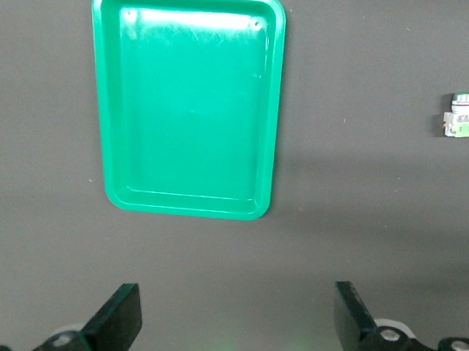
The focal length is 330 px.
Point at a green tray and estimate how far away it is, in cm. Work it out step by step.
Position in the image: (189, 57)
Endpoints: (98, 93), (277, 107)
Size in the image = √((277 − 98)² + (107 − 93)²) = 180 px
Actual size ≈ 26.0 cm
Depth = focal length × actual size / size in the image = 330 × 26.0 / 180 = 47.7 cm
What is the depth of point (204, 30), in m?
0.47
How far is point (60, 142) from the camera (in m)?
0.54
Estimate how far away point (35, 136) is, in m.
0.53
